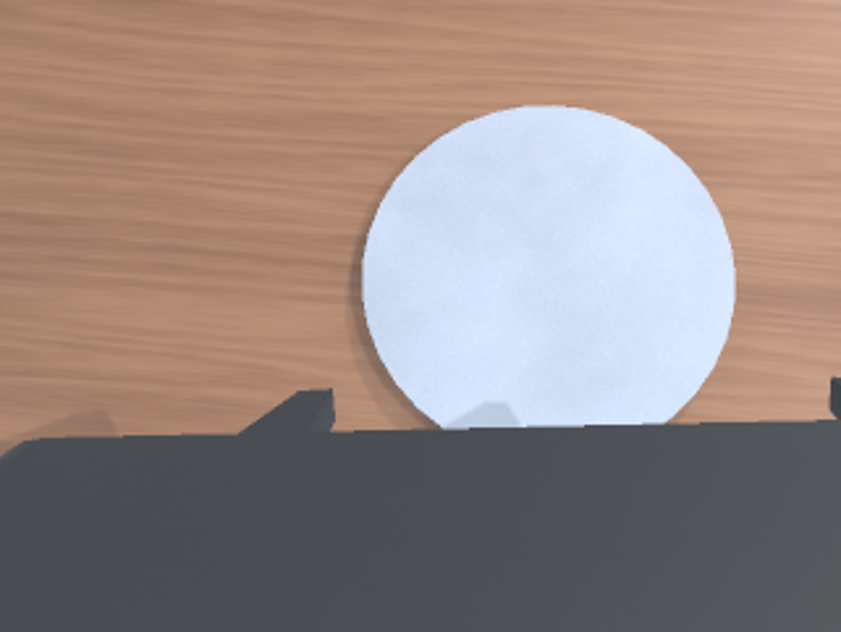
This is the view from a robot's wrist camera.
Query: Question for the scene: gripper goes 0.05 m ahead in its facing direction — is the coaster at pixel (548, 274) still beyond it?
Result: Yes
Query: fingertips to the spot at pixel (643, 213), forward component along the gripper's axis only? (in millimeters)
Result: Approx. 87 mm
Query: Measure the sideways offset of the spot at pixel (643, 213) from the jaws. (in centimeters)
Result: 2.3 cm right
